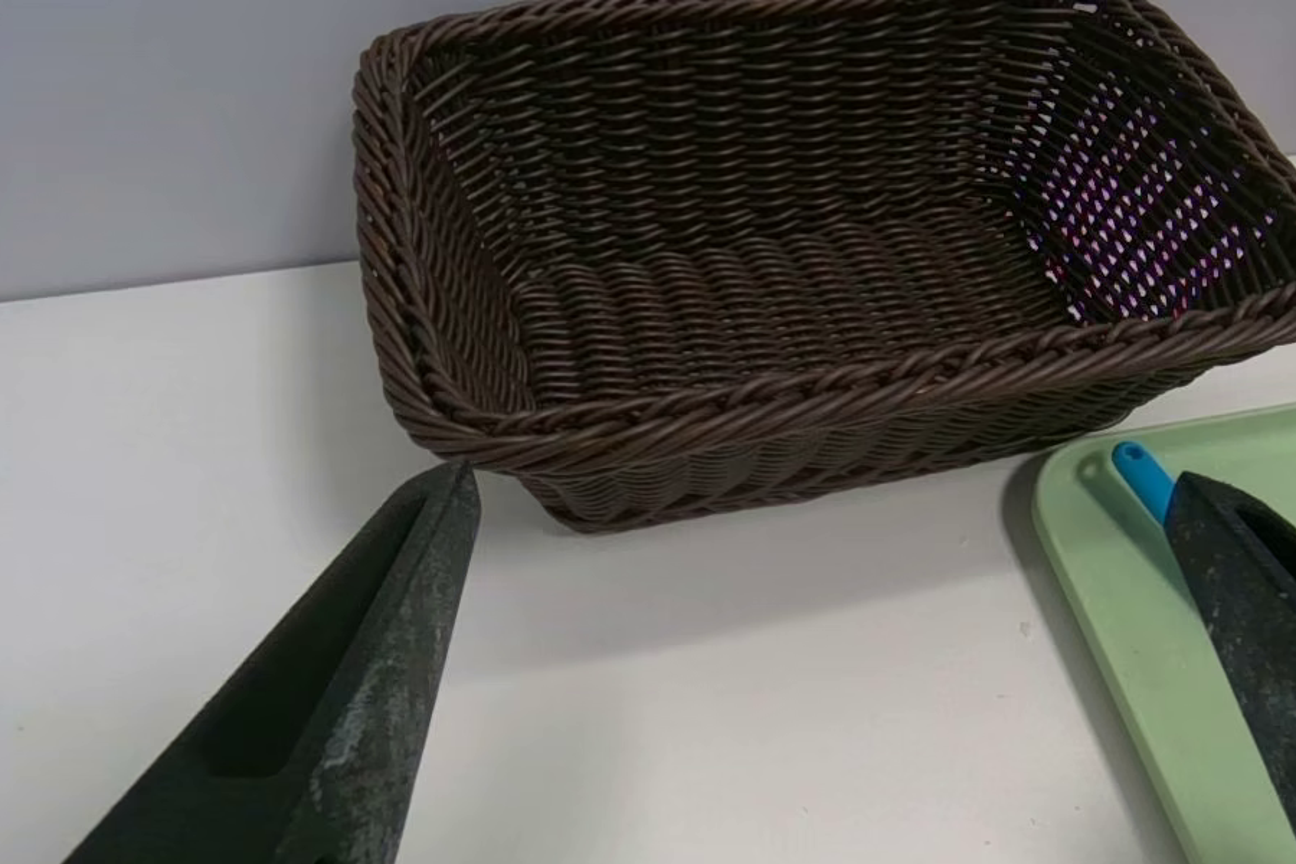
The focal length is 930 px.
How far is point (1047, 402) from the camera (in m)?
0.311
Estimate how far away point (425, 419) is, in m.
0.241
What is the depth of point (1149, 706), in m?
0.307
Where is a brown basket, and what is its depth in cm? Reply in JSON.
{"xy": [837, 245], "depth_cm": 41.2}
